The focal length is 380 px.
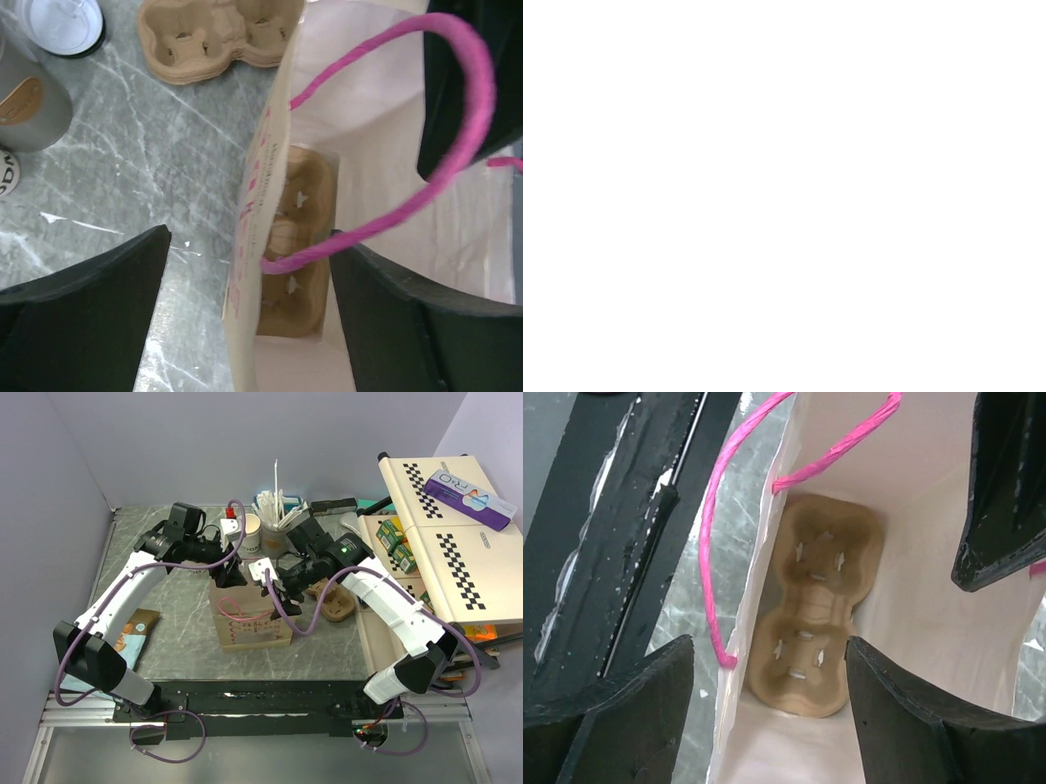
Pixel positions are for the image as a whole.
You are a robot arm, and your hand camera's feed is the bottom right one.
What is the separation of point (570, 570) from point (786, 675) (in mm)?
253

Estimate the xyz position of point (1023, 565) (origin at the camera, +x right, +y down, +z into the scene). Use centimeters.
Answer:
(8.2, -0.8, 12.9)

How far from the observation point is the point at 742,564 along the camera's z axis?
1.350 feet

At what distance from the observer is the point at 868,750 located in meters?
0.113

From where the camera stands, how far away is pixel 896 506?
0.357 meters

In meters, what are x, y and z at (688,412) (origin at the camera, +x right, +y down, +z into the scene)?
(-0.105, -0.191, 0.411)

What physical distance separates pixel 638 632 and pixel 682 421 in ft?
0.766

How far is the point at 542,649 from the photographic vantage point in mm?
387

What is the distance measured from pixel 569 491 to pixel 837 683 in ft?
1.163

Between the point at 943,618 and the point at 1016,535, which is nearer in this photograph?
the point at 1016,535

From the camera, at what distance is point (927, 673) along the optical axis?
244 mm

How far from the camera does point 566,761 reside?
0.063 metres

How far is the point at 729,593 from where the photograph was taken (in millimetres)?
409

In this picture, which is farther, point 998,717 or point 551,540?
point 551,540

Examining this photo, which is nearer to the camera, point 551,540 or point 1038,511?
point 1038,511

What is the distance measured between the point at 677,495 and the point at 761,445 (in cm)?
10.7

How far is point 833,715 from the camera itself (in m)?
0.381
